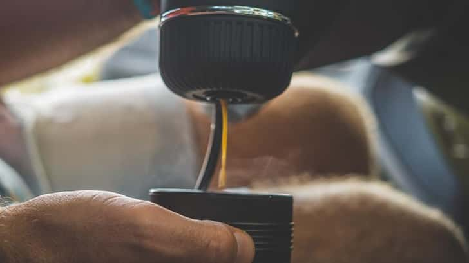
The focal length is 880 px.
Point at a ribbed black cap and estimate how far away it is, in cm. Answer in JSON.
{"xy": [227, 57], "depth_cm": 43.4}
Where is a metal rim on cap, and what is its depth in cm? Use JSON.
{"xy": [227, 12], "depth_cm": 43.7}
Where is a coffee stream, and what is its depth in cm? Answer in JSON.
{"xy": [223, 145], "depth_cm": 49.9}
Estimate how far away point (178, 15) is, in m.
0.447
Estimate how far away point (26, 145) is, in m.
0.712
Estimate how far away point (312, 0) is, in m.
0.485
